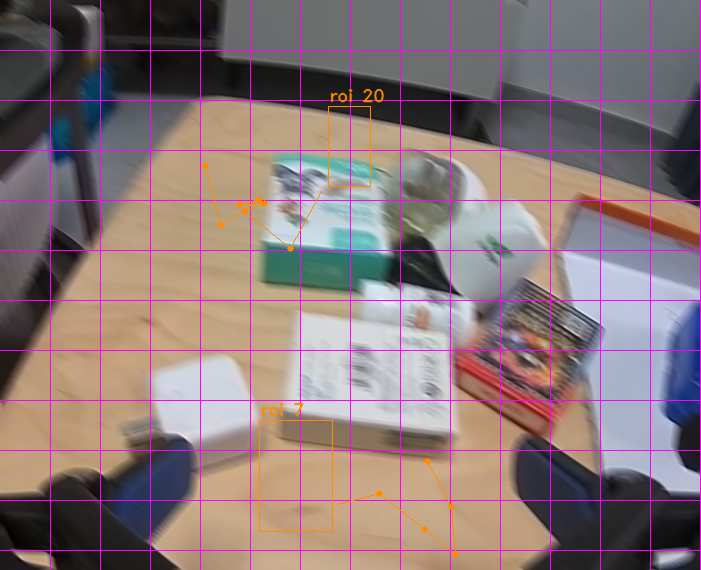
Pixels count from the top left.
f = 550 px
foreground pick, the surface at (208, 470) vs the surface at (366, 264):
the surface at (208, 470)
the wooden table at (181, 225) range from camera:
13 in
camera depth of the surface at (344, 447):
9 in
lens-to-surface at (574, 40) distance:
57 in
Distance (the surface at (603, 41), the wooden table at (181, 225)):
61 in
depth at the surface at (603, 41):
56 in
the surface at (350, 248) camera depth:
12 in
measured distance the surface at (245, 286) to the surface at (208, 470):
5 in
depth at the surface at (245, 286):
12 in
